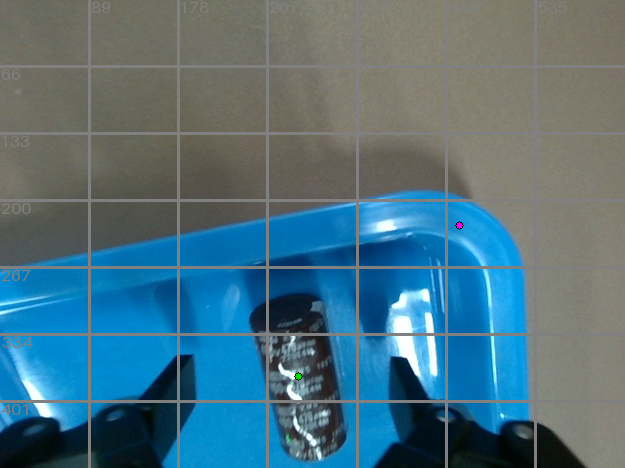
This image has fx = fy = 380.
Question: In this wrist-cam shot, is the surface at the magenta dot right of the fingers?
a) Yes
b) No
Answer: a

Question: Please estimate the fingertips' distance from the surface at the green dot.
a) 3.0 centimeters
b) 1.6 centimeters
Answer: a

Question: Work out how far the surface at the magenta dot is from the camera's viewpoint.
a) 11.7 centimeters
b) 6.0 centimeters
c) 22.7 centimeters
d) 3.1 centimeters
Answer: a

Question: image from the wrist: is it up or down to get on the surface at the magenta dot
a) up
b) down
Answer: a

